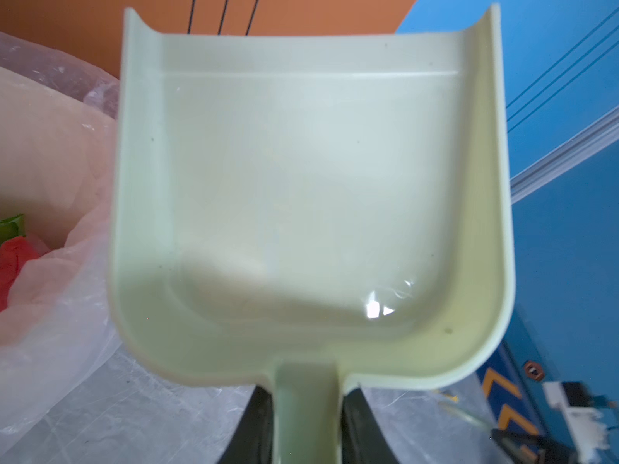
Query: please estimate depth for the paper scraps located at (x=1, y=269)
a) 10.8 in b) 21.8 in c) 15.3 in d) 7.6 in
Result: a
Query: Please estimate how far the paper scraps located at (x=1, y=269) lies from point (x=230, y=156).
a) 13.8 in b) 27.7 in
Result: a
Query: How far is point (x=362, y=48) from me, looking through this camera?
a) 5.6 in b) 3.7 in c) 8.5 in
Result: b
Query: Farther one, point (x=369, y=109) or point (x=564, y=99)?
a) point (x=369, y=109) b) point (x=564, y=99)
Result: b
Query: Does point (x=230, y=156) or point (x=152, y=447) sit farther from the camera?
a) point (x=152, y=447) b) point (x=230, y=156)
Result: a
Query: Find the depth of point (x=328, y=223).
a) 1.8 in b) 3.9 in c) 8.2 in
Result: b
